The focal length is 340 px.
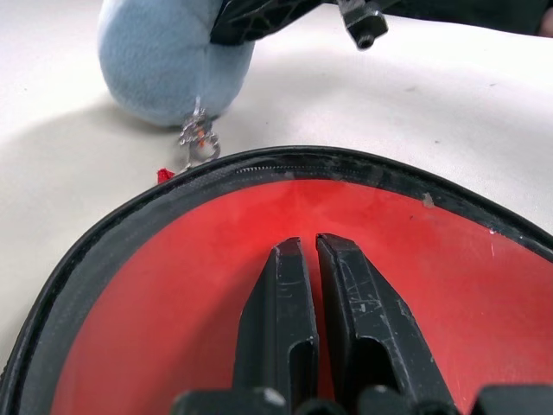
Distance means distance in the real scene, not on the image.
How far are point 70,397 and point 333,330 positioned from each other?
6.6 centimetres

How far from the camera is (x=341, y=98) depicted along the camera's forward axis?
0.22 meters

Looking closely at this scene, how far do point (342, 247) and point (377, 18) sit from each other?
89 mm

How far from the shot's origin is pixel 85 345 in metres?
0.09

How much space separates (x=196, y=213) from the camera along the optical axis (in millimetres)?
126

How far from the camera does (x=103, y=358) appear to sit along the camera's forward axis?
89mm

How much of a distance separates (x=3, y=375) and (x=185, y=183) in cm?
7.8

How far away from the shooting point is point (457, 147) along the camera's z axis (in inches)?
7.56

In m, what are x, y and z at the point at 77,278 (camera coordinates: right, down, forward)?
(-0.061, 0.020, 0.102)

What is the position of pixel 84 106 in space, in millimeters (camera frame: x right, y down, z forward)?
(-110, -60, 192)

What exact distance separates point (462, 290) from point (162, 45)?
157 millimetres

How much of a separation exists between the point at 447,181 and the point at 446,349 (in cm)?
7.5

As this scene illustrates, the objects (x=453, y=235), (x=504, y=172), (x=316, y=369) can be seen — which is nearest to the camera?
(x=316, y=369)

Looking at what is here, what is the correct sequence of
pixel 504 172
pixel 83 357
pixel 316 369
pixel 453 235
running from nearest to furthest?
pixel 316 369 < pixel 83 357 < pixel 453 235 < pixel 504 172

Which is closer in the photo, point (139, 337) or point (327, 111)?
point (139, 337)

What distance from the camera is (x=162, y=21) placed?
0.15 meters

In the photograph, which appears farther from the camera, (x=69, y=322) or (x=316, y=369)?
(x=69, y=322)

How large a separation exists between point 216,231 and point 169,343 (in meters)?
0.04

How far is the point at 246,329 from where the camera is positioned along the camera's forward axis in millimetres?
67

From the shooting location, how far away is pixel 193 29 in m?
0.15

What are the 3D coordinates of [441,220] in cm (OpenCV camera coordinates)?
(6.4, 0.3, 13.3)

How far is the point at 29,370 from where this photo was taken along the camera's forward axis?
8.3cm

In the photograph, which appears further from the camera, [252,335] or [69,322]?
[69,322]
